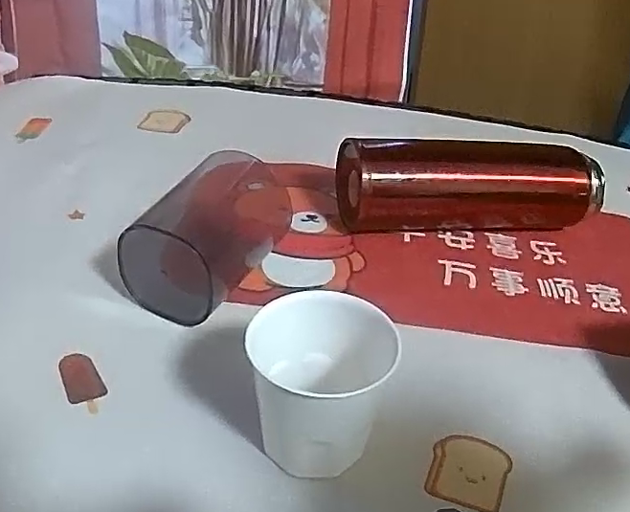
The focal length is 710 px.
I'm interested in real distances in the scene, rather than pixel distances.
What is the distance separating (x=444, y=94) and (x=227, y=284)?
572mm

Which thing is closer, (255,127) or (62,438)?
(62,438)

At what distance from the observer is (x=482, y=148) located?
1.631ft

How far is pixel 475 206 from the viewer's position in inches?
19.37

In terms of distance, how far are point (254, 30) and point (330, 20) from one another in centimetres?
9.5

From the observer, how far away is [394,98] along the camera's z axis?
924 mm

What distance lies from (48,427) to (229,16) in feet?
2.11

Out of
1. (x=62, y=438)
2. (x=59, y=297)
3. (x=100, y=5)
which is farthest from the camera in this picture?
(x=100, y=5)

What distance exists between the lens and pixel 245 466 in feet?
1.06

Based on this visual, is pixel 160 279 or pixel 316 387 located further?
pixel 160 279

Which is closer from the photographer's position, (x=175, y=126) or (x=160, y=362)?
(x=160, y=362)

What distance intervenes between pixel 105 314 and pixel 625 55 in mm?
595

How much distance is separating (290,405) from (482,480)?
0.381 feet

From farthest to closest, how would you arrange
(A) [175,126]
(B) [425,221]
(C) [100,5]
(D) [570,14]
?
1. (C) [100,5]
2. (D) [570,14]
3. (A) [175,126]
4. (B) [425,221]

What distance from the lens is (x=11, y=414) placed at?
32.9cm

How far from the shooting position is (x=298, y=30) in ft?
2.82

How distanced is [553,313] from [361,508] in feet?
0.68

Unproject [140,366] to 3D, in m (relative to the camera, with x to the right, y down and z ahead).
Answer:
(-0.092, 0.058, 0.369)

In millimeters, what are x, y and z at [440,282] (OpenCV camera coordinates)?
(82, 16, 460)

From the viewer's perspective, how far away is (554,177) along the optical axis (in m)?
0.50

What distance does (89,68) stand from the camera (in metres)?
0.86

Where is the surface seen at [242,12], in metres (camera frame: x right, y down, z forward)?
(-0.080, -0.300, 0.842)

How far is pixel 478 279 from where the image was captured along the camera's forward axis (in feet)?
1.53
